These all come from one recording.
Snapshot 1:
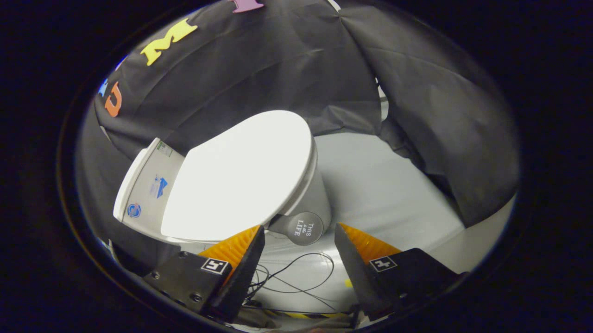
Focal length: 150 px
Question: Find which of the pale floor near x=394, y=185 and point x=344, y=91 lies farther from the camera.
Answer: point x=344, y=91

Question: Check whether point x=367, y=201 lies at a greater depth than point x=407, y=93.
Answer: yes

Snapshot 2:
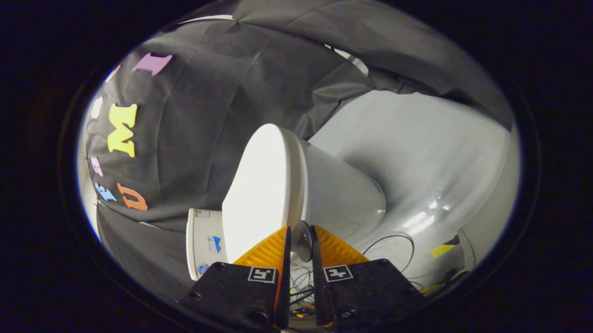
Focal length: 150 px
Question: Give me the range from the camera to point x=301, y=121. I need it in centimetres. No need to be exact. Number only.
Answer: 98

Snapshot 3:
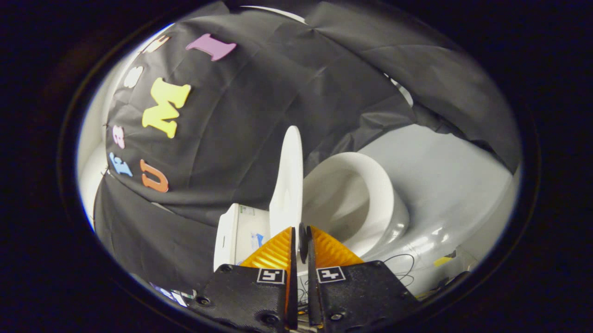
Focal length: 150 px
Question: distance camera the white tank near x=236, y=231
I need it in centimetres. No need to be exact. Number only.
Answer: 46

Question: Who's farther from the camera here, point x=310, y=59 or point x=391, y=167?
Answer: point x=391, y=167

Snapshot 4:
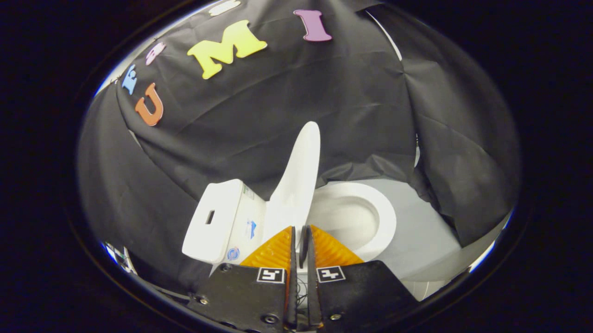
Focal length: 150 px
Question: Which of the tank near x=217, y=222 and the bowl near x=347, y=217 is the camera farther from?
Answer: bowl

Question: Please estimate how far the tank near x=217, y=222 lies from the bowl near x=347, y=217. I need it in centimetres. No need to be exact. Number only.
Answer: 50

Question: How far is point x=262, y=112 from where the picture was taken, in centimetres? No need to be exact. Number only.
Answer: 79

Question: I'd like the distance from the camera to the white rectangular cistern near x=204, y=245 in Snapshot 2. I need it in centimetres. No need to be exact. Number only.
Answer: 37

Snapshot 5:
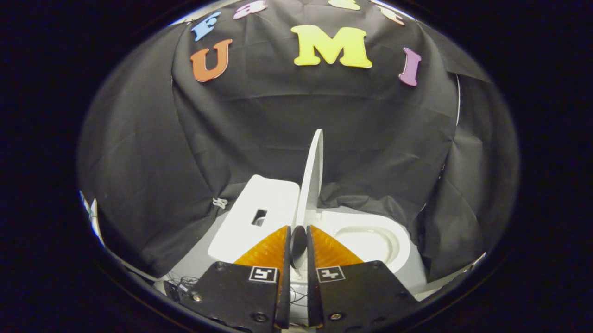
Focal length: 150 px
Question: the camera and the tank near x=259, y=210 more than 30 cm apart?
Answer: yes

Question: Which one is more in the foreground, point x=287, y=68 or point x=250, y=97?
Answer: point x=287, y=68

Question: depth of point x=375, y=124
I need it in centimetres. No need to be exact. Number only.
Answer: 78

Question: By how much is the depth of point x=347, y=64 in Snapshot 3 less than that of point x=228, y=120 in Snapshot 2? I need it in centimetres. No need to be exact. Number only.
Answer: 22

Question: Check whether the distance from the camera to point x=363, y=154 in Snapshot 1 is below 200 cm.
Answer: yes

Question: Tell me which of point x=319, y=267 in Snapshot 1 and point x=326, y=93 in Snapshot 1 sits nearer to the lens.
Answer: point x=319, y=267 in Snapshot 1

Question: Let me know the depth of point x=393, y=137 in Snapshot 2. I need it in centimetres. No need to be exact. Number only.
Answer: 49

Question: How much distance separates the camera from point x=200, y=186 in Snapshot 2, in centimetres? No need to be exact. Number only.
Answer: 95

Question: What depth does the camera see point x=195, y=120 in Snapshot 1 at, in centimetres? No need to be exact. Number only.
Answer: 78

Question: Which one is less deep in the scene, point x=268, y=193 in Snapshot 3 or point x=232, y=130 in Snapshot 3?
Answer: point x=232, y=130 in Snapshot 3

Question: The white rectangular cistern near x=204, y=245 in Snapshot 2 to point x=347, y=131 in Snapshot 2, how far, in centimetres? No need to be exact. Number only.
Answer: 85

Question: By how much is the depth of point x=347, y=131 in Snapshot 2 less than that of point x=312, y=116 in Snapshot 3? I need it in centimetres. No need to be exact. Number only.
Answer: 21

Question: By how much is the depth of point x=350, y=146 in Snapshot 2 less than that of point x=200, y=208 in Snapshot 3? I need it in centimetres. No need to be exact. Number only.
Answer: 48

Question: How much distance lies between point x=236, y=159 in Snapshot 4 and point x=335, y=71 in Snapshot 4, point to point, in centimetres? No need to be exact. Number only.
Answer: 95

